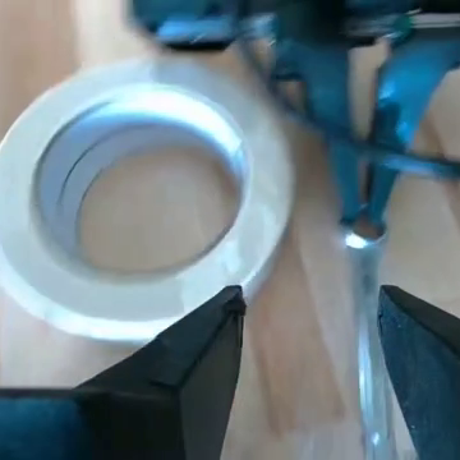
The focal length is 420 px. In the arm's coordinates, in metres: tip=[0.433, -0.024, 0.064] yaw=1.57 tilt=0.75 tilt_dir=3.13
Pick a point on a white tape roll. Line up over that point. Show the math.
White tape roll: pixel (69, 136)
Spot straight below the gripper: (302, 344)
Offset right in the image ~ -0.098 m
Offset up in the image ~ 0.081 m
Image right, in the arm's axes = (cos(yaw), sin(yaw)) = (cos(1.57), sin(1.57)) = (0.001, 1.000)
Image up, in the arm's axes = (-sin(yaw), cos(yaw)) = (-1.000, 0.001)
Move = offset right * image right + offset up * image up = -0.098 * (0.001, 1.000) + 0.081 * (-1.000, 0.001) = (-0.081, -0.098) m
Goal = tip + move = (0.433, -0.024) + (-0.081, -0.098) = (0.352, -0.122) m
Length of the move = sqrt((-0.081)**2 + (-0.098)**2) = 0.127 m
Lined up before moving (within 0.02 m)? 0.127 >= 0.02, so no
